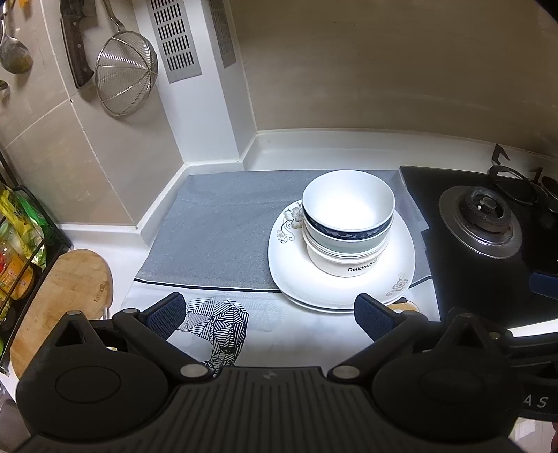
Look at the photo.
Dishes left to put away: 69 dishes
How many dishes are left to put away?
There are 69 dishes left to put away.
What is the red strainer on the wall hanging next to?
The strainer is not red but silver metal, and it hangs next to a dark-handled utensil.
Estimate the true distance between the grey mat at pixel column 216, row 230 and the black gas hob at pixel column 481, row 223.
They're about 19.9 inches apart.
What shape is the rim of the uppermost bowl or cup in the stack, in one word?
Round
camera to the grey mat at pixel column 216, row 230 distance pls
19.3 inches from the camera.
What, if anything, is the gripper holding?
Nothing
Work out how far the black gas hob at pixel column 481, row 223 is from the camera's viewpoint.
Maybe 14.1 inches.
